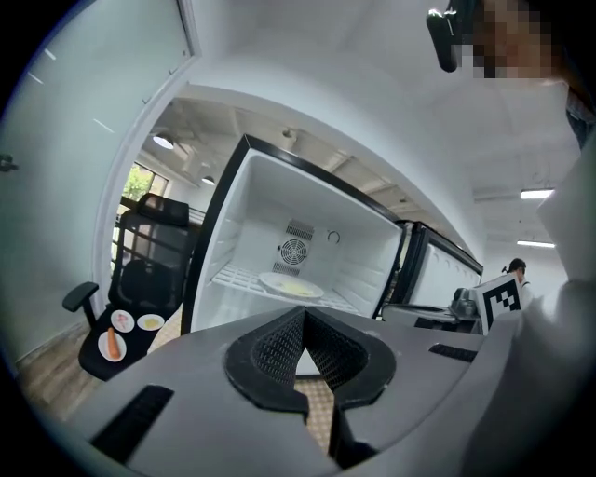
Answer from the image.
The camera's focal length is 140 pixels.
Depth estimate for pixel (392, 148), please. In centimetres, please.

~118.7 cm

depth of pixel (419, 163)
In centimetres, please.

~129.3 cm

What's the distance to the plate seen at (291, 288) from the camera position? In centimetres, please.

~32.5 cm

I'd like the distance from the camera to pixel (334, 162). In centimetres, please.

~320.9 cm

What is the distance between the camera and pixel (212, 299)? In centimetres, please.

~27.0 cm

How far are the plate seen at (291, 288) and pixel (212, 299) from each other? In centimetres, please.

~18.4 cm

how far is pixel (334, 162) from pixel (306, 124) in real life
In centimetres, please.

~244.6 cm

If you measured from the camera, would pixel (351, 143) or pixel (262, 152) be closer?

pixel (262, 152)

